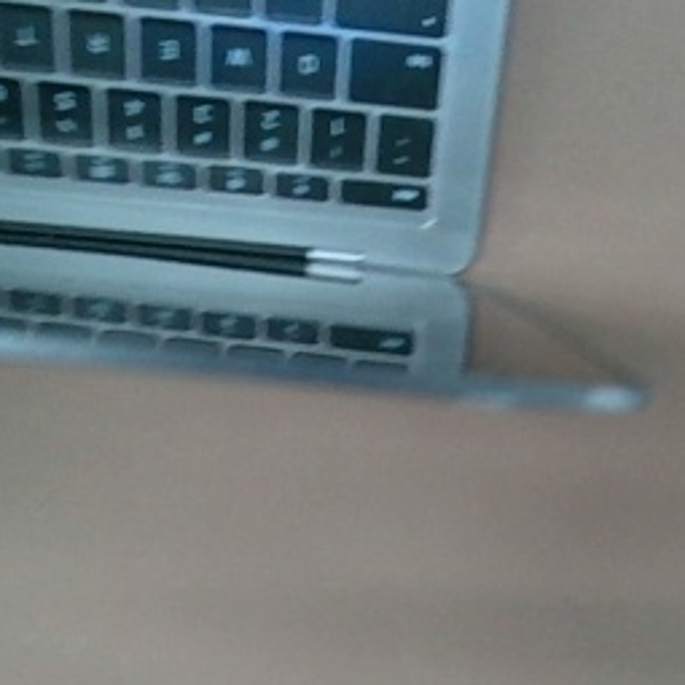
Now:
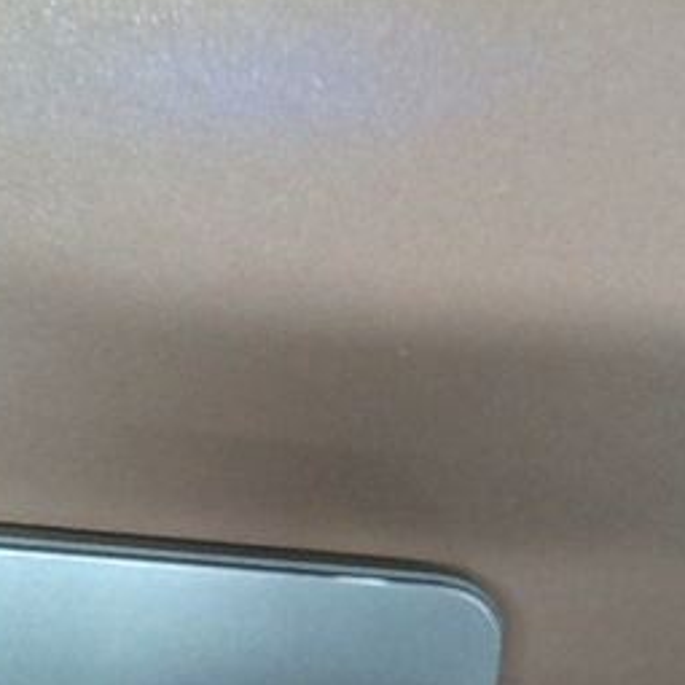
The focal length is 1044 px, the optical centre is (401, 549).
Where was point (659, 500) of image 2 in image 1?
out of view
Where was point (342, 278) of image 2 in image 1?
out of view
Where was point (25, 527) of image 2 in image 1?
out of view
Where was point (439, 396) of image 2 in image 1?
out of view
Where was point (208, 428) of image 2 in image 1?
out of view
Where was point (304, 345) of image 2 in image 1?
out of view
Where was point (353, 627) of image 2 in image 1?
out of view
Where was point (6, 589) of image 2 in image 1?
out of view
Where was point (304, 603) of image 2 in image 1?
out of view
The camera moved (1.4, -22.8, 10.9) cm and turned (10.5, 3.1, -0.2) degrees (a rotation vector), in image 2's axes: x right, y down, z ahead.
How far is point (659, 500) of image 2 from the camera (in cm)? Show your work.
Same point in image 1: out of view, so can't triangulate
Estimated depth ~ 15.6 cm
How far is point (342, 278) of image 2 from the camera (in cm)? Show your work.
Same point in image 1: out of view, so can't triangulate
Estimated depth ~ 14.1 cm
